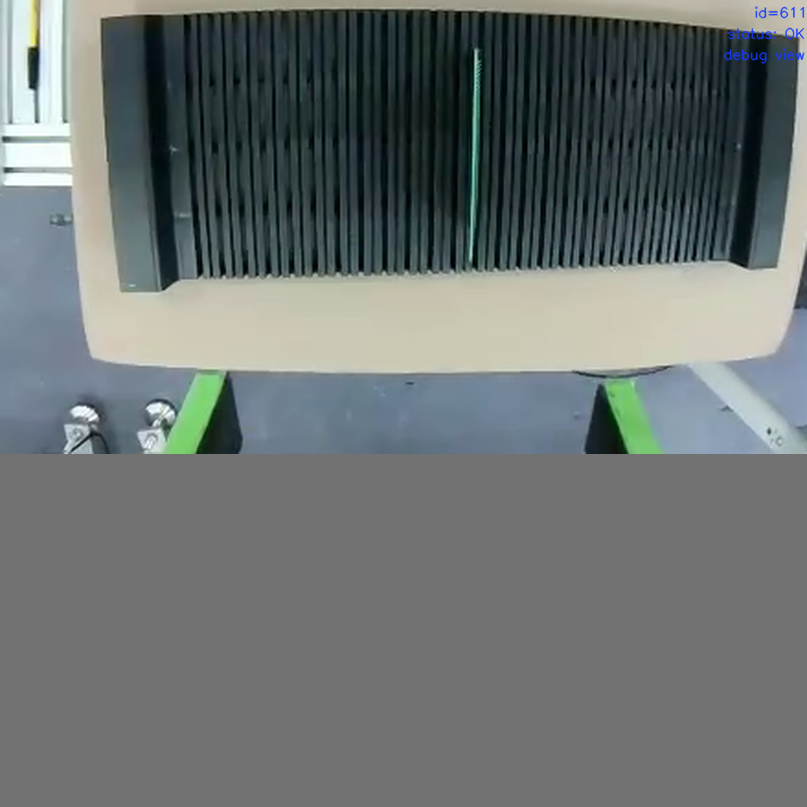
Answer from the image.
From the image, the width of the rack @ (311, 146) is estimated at 18 cm.
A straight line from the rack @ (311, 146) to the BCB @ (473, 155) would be 11 cm long.
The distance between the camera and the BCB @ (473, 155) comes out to 44 cm.
